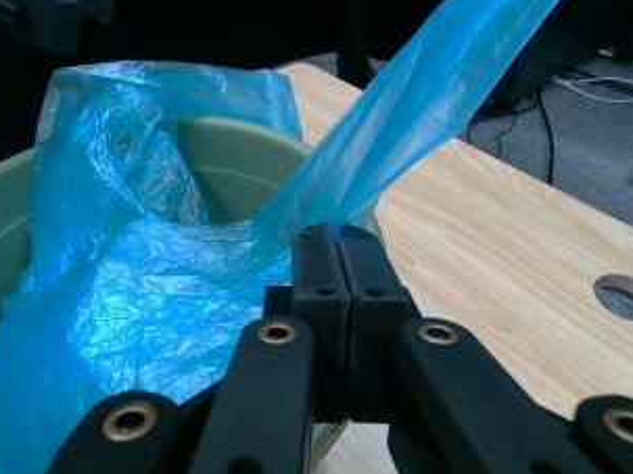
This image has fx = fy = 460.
Q: What depth would a depth sensor at the camera report for the surface at (285, 368)? Measure in cm. Digits only.
A: 6.3
Q: nearer the camera? the surface at (581, 184) or the surface at (496, 318)
A: surface at (496, 318)
Q: For this image, determine the depth of the surface at (266, 140). Measure in cm. Digits only.
A: 23.8
Q: What depth does the camera see the surface at (579, 285) at? Measure in cm. Digits only.
A: 41.1
Q: What distance separates the surface at (383, 458) from the surface at (266, 140)? Measure in cm. Digits only.
A: 22.5
Q: Let me know the depth of the surface at (590, 278). Measure in cm. Digits only.
A: 41.5
Q: Estimate depth: the surface at (383, 458). Measure in cm. Digits only.
A: 31.0
